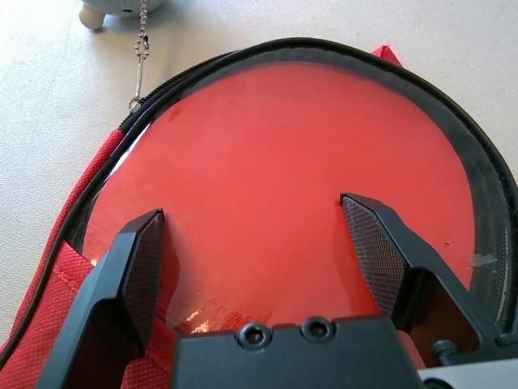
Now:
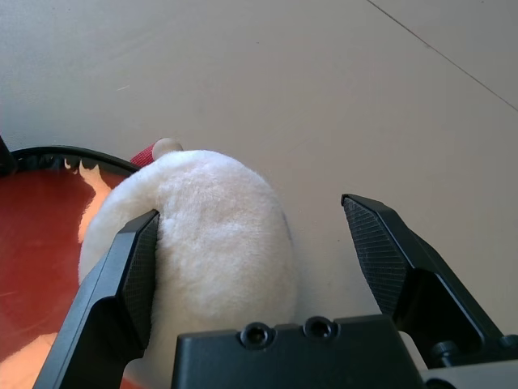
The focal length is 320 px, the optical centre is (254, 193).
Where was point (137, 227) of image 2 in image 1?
on the gripper
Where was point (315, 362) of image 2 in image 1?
on the gripper
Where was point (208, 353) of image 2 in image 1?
on the gripper
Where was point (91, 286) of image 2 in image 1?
on the gripper
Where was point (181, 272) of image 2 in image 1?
moved
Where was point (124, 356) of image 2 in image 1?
on the gripper
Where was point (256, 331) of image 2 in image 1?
on the gripper
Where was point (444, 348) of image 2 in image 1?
on the gripper
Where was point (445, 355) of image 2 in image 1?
on the gripper
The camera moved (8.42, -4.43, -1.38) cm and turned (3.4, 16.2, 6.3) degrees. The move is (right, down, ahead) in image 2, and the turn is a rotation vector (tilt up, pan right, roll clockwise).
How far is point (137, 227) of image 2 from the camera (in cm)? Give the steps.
In image 1: it moves with the camera, so can't triangulate
Depth: about 10.3 cm
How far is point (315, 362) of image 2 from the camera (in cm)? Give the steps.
In image 1: it moves with the camera, so can't triangulate
Depth: about 5.8 cm
